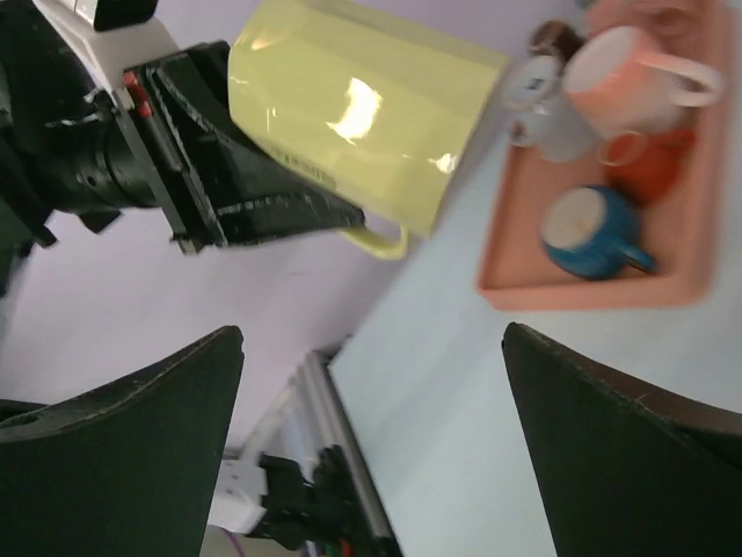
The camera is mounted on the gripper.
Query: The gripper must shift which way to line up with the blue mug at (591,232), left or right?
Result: right
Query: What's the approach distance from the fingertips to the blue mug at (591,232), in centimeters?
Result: 20.1 cm
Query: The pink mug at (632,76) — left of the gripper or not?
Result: no
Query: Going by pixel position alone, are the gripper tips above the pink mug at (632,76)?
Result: no
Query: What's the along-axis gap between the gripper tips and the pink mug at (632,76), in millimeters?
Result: 316 mm
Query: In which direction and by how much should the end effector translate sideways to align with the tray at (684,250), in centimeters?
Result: right by 26.8 cm
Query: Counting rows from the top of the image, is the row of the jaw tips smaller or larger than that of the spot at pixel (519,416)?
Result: smaller
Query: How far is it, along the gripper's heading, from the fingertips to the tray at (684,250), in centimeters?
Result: 17.1 cm
